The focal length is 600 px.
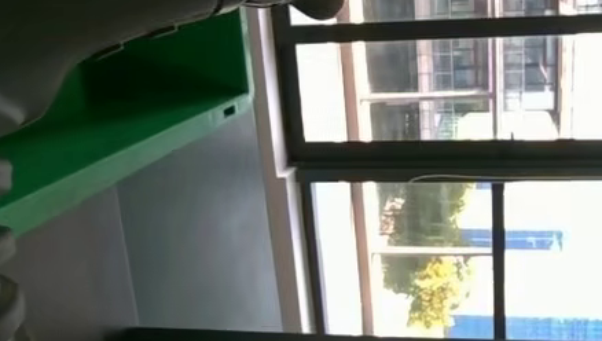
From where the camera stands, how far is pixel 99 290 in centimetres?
49.3

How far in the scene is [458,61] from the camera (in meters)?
2.664

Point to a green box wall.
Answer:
(129, 121)

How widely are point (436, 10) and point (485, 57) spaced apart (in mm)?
313

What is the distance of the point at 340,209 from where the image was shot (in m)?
3.166

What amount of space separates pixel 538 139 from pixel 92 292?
2489 millimetres

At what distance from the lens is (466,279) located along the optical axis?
9.980 ft

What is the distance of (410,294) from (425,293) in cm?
8.4

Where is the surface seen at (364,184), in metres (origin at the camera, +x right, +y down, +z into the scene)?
(0.341, 0.073, 3.083)

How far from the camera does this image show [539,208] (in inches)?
109.52

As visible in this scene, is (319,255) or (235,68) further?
(319,255)

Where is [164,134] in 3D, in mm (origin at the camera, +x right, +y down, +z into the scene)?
(-87, -25, 408)

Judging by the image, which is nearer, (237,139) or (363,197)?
(237,139)

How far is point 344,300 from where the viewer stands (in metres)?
3.321

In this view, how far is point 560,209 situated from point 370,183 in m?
0.961

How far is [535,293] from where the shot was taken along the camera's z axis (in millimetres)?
2919

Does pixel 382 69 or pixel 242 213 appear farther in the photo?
pixel 382 69

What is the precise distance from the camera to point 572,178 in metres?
2.538
